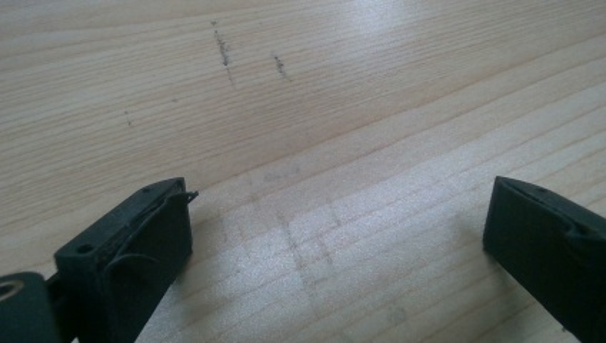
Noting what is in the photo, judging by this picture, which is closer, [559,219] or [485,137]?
[559,219]

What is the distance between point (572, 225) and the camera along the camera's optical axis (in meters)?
0.062

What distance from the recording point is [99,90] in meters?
0.125

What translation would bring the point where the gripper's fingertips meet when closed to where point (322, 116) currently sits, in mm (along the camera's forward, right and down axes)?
(8, -3, -28)

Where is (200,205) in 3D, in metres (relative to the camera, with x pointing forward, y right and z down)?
(0.103, -0.034, 0.011)

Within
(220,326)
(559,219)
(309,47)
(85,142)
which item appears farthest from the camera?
(309,47)

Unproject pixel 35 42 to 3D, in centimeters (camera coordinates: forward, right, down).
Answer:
(13.8, -12.0, -5.8)

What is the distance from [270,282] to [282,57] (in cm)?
9.2

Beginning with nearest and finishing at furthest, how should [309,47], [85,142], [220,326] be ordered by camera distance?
[220,326] < [85,142] < [309,47]

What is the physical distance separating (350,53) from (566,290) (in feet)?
0.362

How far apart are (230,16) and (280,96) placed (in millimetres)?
54

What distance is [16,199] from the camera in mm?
105

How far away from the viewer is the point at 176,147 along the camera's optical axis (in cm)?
11.3

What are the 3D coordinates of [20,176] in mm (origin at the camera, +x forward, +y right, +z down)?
(109, -100, 2)

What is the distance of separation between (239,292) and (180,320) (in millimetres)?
18

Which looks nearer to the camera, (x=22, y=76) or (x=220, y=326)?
(x=220, y=326)

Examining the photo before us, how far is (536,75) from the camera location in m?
0.132

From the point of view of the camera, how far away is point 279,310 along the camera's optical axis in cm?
8.9

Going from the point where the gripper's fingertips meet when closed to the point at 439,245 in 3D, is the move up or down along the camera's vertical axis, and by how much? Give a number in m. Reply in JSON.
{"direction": "down", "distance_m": 0.017}

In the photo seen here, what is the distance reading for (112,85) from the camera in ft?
0.415

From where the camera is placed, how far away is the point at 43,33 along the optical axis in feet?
0.461

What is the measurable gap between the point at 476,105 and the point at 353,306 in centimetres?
9.3

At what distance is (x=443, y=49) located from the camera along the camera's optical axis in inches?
5.45

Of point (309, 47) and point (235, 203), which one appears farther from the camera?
point (309, 47)

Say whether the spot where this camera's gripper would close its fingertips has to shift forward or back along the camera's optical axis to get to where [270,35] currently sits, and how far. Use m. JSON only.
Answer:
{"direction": "forward", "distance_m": 0.027}

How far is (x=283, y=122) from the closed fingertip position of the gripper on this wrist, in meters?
0.031

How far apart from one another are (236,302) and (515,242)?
7.6 cm
